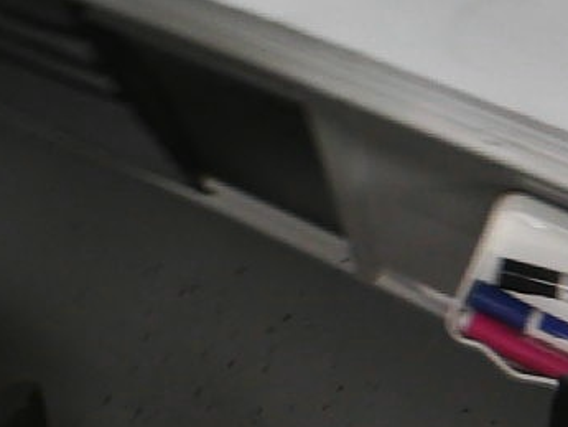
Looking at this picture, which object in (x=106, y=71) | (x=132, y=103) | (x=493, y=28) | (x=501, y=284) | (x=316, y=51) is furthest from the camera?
(x=132, y=103)

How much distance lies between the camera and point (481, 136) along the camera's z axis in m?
0.28

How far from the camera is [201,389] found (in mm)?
1111

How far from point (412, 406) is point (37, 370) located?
1.757 feet

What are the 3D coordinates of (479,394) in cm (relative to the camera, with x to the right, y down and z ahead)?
(25.5, 23.5, 104.3)

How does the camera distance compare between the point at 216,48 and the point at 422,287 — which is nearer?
the point at 216,48

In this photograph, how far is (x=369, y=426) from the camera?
1052mm

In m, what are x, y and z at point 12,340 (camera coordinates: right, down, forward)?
(-0.396, 0.185, 1.191)

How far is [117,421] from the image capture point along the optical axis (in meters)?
1.12

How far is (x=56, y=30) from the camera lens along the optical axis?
0.52 meters

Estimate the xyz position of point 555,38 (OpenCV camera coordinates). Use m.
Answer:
(0.087, -0.056, 0.257)

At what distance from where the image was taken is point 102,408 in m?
1.13

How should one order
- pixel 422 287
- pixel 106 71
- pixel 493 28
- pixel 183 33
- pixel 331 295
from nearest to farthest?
1. pixel 493 28
2. pixel 183 33
3. pixel 106 71
4. pixel 422 287
5. pixel 331 295

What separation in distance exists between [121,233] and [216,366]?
0.846 feet

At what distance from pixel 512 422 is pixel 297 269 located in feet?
1.16

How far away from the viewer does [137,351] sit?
1.15 m

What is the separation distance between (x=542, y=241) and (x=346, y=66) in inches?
6.92

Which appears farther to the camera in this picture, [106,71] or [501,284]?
[106,71]

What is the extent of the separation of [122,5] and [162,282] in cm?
87.5

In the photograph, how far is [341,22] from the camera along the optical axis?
0.29 metres

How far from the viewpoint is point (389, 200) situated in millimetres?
516

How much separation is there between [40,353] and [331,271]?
1.435 feet

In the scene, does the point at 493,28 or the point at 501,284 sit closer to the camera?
the point at 493,28
